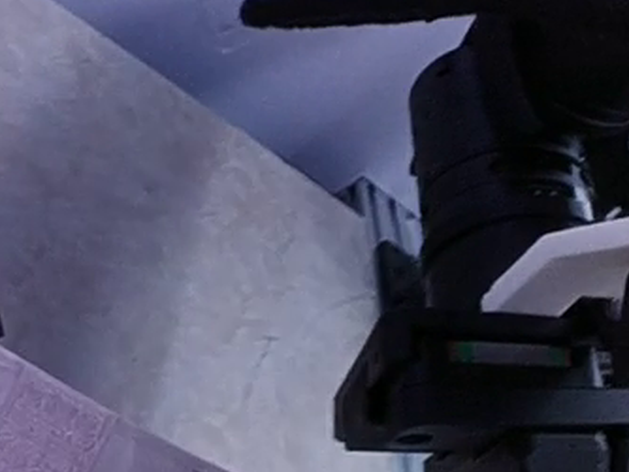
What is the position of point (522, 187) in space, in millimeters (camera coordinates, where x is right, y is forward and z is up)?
(56, 174, 13)

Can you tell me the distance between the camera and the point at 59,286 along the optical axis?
315mm

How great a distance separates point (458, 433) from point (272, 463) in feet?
0.712

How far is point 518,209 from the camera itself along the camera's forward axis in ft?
0.558

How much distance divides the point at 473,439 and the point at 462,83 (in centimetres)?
10.8

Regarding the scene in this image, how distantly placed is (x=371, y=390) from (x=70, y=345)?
20.0 cm

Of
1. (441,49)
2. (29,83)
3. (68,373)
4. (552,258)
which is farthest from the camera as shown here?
(441,49)

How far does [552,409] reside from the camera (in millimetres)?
132

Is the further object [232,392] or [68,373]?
[232,392]

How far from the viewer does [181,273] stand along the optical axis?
0.393 meters

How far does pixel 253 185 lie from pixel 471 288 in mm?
386

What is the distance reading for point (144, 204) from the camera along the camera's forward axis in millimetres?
416

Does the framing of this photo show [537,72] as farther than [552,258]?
Yes

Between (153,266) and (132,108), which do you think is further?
(132,108)

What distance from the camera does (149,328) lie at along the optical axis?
0.341 meters

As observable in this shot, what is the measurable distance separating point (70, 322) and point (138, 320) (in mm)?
43

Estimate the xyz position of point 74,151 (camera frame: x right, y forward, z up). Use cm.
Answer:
(-15.3, 40.4, 5.4)

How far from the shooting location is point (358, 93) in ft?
2.172

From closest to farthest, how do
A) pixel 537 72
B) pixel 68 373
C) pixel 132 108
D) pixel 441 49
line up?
pixel 537 72 → pixel 68 373 → pixel 132 108 → pixel 441 49

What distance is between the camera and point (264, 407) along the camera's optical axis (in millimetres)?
357

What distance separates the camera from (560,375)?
0.136 metres

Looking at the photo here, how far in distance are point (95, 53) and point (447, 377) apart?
1.533 feet

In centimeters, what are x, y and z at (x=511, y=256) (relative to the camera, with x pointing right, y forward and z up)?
(5.0, 16.4, -0.5)
